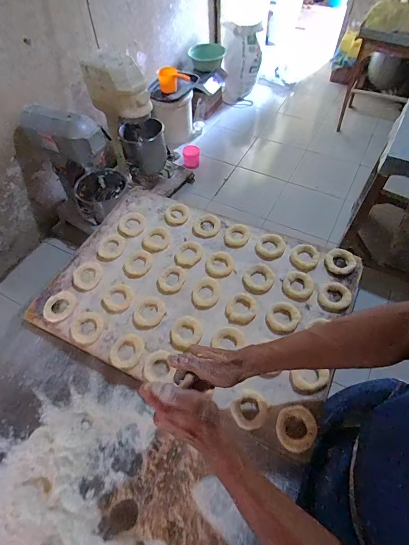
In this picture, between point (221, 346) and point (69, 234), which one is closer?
point (221, 346)

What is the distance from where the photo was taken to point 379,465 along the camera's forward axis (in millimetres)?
407

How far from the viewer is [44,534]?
44.6 centimetres

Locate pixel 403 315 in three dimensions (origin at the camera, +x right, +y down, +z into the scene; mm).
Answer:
(263, 56, 413)

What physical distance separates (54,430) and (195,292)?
347 mm

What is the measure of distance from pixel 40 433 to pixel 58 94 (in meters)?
1.74

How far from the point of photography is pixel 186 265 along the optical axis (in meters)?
0.68

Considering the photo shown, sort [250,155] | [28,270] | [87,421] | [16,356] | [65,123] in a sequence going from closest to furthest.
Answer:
1. [87,421]
2. [16,356]
3. [65,123]
4. [28,270]
5. [250,155]

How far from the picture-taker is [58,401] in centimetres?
56.7

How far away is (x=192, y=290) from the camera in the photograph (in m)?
0.65

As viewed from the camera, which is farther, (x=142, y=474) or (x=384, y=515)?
(x=142, y=474)

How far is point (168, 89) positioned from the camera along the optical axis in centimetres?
226.6

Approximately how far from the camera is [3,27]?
144.8 cm

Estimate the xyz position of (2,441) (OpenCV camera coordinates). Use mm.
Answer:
(-345, 289, 533)

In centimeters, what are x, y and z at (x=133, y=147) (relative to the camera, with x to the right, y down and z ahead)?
(-42.2, -74.2, 185.9)

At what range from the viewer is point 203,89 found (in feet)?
8.18

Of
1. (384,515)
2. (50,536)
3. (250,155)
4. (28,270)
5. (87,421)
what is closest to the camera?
(384,515)

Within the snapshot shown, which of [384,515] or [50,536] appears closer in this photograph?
[384,515]

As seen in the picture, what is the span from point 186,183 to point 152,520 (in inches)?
77.68

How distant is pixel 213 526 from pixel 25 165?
182.9 centimetres

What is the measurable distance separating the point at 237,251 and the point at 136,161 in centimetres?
146.0

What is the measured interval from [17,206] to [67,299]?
1395mm

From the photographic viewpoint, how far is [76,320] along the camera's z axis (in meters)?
0.62
